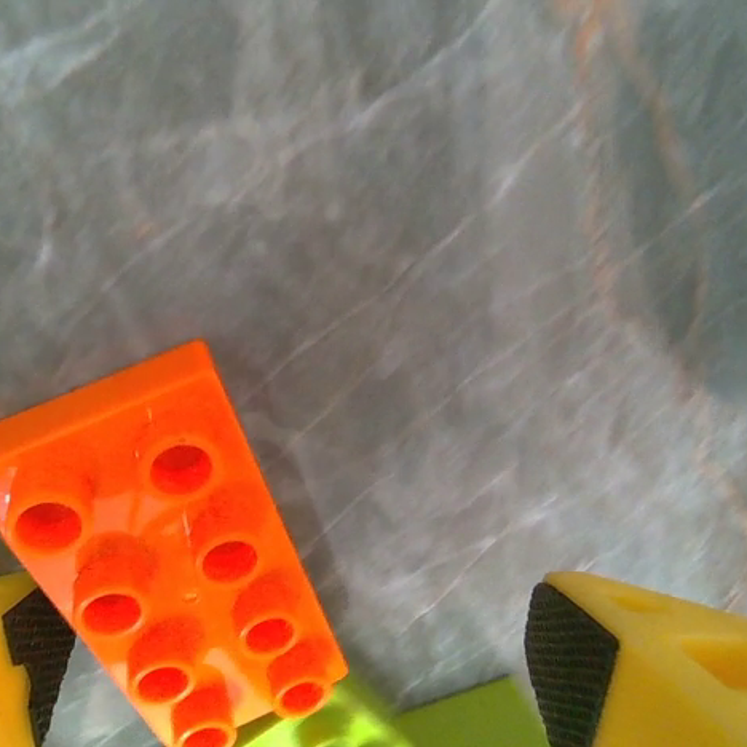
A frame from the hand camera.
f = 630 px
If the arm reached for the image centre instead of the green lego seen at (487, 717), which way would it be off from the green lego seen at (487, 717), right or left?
Left
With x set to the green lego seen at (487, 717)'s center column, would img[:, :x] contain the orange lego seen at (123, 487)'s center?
Yes
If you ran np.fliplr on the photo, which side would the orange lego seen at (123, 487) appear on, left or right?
Right
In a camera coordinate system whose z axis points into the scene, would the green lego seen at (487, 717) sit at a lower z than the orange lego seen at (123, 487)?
No
